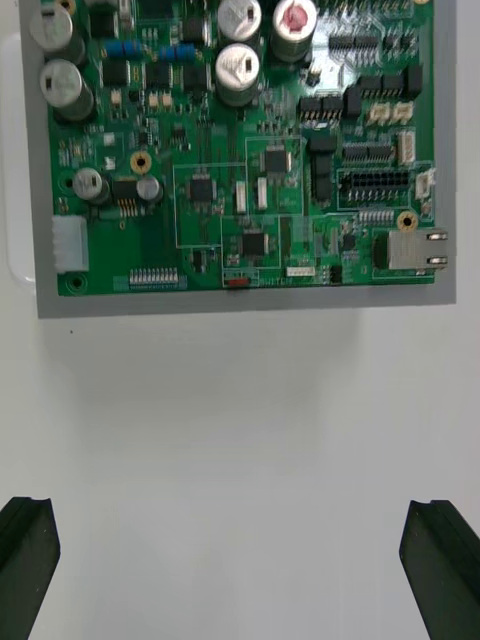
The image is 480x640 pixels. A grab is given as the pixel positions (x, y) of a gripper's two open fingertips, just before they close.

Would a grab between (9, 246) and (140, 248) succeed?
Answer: Yes

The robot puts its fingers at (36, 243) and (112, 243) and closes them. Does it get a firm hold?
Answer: Yes

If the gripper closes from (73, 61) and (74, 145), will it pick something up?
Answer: No

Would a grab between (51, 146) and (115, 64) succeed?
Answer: Yes

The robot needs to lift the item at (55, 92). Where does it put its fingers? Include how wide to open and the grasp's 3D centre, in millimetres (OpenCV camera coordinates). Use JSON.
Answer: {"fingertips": [[40, 103], [106, 93]], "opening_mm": 30, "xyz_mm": [-70, -97, 169]}

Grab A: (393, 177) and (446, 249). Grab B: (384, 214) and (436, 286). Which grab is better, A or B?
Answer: B

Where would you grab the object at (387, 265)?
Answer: [[405, 293], [409, 206]]

